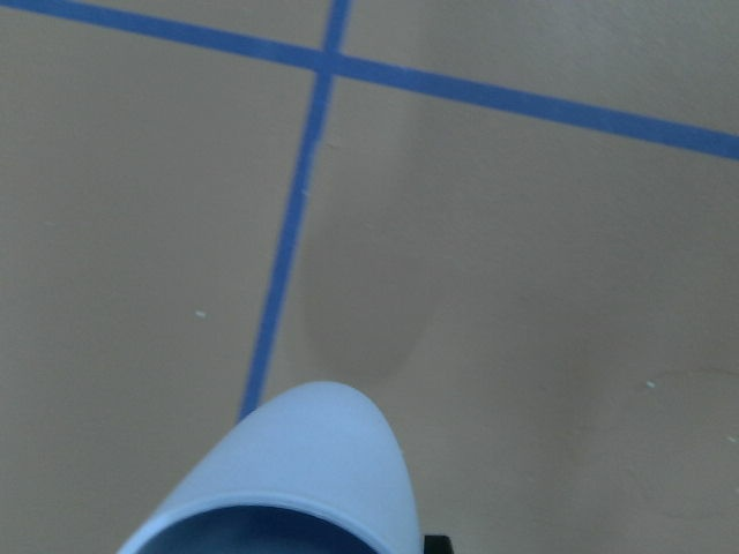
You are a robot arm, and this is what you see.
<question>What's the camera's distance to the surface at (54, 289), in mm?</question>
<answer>Around 303 millimeters.</answer>
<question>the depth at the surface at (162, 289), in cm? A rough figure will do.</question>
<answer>The camera is 29 centimeters from the surface at (162, 289).</answer>
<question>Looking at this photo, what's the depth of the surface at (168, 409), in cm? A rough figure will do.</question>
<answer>Close to 29 centimeters.</answer>
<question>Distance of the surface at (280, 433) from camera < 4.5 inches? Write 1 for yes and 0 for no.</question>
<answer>0</answer>
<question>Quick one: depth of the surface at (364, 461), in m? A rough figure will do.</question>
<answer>It's 0.14 meters away.</answer>
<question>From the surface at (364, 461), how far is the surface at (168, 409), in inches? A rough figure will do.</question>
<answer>About 8 inches apart.</answer>
